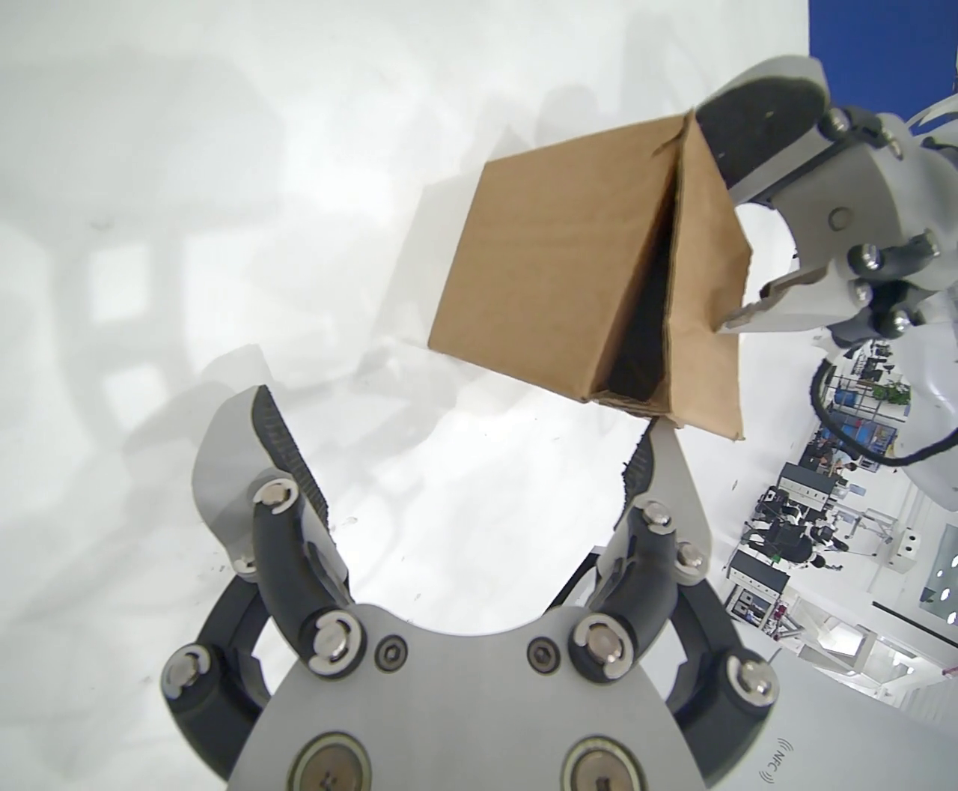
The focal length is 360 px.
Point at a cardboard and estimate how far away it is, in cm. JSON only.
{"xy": [600, 264], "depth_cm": 10.2}
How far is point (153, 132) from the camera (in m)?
0.08
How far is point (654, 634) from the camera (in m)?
0.06
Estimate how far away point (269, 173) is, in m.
0.10
